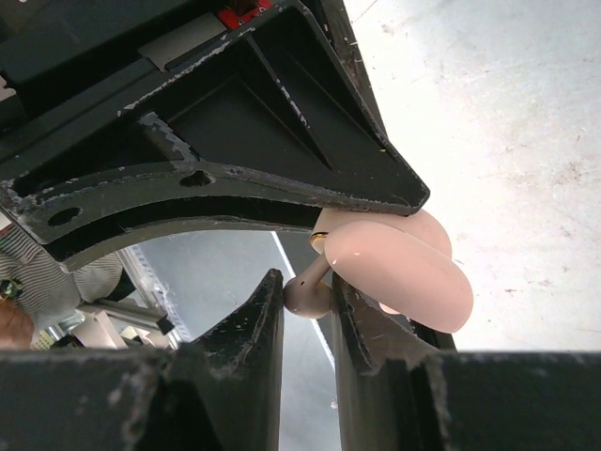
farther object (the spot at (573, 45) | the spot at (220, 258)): the spot at (220, 258)
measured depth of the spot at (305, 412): 58 centimetres
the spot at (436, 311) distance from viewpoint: 13 centimetres
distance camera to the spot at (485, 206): 26 centimetres
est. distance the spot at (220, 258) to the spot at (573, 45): 42 centimetres
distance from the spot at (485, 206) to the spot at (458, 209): 2 centimetres
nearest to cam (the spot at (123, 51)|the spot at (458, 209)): the spot at (123, 51)
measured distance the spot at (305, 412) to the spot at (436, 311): 51 centimetres
